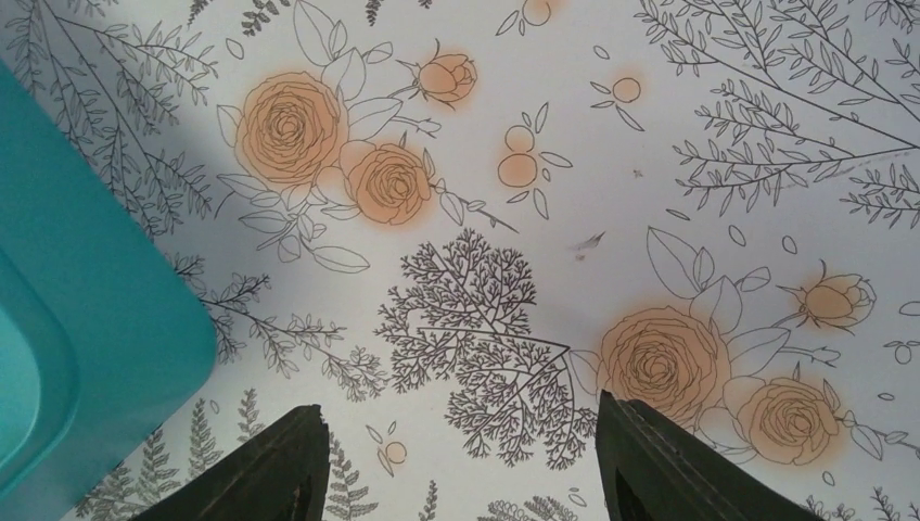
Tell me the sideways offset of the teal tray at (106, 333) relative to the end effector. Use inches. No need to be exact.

left: 4 inches

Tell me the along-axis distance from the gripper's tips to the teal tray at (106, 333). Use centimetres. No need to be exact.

approx. 3 centimetres

